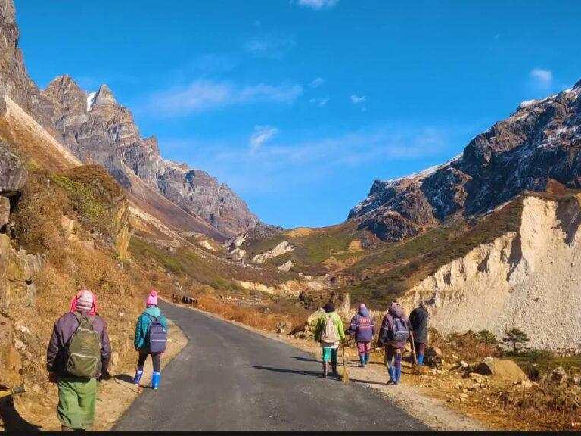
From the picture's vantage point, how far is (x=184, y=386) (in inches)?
401

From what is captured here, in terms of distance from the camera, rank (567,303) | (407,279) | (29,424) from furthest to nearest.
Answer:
1. (407,279)
2. (567,303)
3. (29,424)

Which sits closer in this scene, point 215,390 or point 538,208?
point 215,390

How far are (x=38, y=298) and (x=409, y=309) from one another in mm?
53512

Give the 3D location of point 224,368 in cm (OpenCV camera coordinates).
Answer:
(-172, 391, 1258)

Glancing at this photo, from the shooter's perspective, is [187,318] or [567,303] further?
[567,303]

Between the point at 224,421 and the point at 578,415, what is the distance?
5.78 meters

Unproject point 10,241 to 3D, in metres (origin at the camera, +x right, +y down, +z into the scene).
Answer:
(-6.86, 0.58, 11.88)

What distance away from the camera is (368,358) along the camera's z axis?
1431 centimetres

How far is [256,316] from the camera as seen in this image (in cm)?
3129

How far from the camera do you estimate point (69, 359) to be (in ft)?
19.9

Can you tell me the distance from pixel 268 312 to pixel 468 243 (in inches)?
1355

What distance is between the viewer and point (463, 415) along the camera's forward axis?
858cm

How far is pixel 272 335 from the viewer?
2314cm

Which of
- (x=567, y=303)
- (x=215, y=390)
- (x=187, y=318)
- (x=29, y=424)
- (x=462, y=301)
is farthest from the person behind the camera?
(x=462, y=301)

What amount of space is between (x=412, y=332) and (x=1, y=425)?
10.2 m

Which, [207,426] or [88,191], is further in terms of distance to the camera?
[88,191]

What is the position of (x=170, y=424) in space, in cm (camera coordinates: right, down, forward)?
(-183, 315, 738)

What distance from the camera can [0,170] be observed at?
34.1ft

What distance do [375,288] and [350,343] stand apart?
185 ft

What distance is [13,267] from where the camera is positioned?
34.7 feet

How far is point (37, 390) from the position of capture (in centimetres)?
813

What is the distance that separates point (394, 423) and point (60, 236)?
14.4 metres
